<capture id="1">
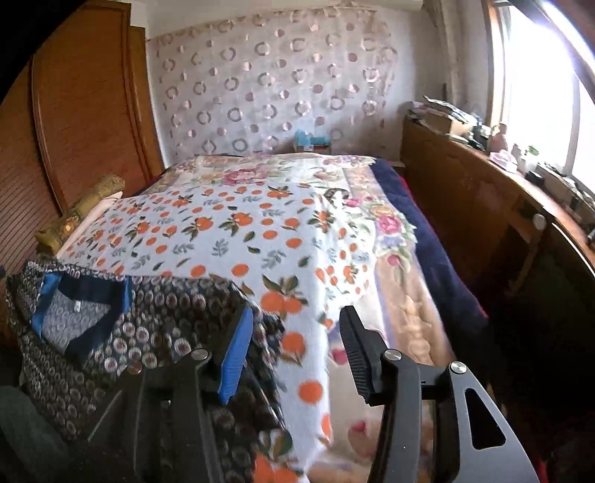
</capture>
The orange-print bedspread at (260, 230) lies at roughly 34 cm from the camera.
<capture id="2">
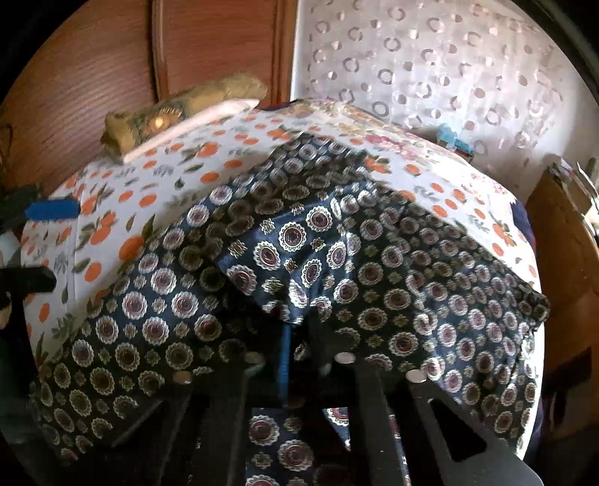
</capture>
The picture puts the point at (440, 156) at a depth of 104 cm.
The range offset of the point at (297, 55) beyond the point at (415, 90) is 25 cm.
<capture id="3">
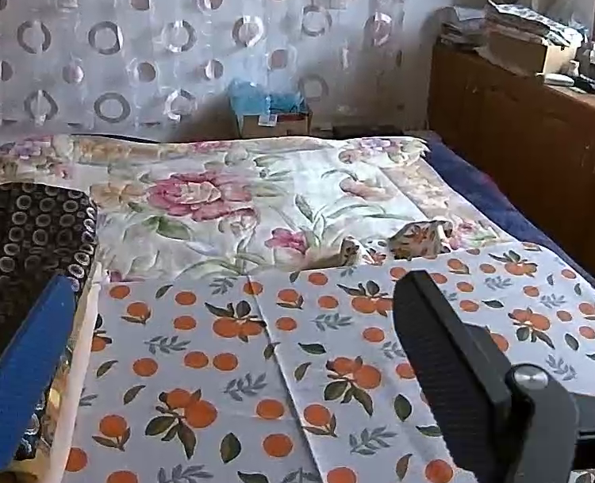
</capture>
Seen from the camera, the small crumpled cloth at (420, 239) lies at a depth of 102 cm.
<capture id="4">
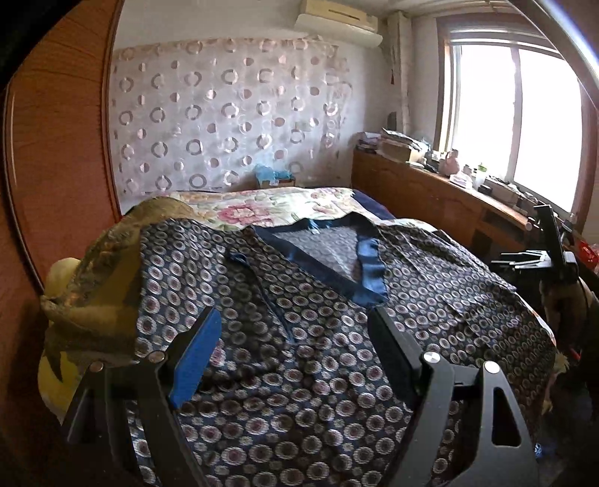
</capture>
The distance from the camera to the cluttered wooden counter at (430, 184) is 140 cm.
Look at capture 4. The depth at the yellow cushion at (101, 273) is 22 cm.
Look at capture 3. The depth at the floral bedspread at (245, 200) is 118 cm.
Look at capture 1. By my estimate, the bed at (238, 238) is 33 cm from the camera.
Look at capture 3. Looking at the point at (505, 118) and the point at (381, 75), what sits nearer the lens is the point at (505, 118).
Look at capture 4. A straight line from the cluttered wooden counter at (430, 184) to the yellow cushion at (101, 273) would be 178 cm long.
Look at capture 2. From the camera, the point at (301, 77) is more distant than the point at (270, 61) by 85 cm.
